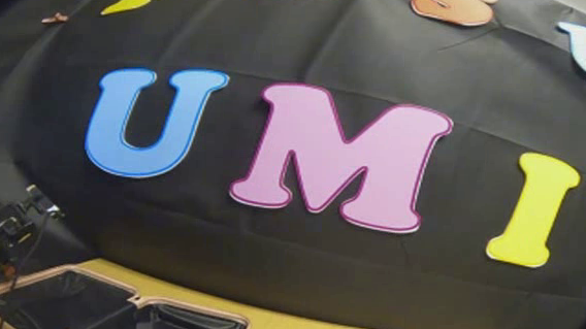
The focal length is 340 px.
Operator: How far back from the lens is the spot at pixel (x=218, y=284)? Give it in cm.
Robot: 68.4 cm
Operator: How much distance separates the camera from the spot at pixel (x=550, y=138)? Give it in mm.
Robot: 544 mm
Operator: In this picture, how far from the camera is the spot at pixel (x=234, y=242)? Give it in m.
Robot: 0.644 m
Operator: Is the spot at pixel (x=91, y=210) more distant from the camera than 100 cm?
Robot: nope
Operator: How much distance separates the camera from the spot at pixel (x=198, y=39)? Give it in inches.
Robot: 26.7 in
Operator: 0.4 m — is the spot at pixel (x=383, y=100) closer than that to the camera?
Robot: nope
